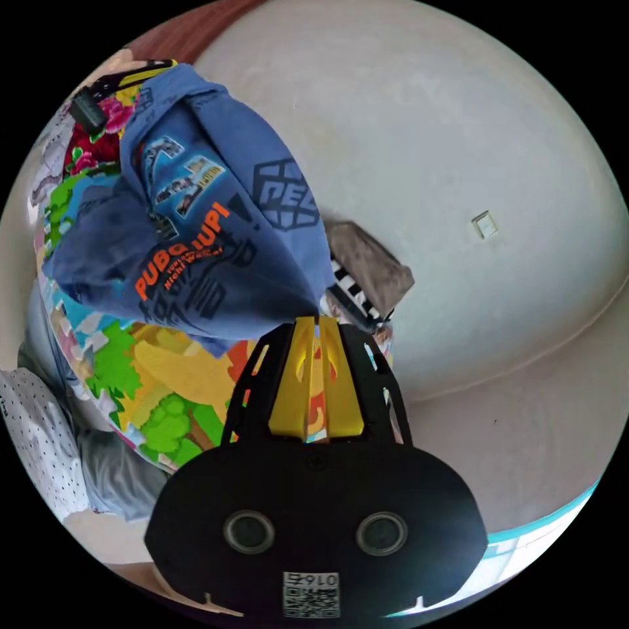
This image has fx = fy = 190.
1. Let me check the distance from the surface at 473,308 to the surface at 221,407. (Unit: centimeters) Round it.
129
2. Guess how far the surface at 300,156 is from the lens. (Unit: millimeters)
754
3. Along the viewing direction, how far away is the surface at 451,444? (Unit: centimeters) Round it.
99
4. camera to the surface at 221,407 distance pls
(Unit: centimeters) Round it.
34
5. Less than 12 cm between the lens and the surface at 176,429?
No.
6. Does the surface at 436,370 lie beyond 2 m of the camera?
No.
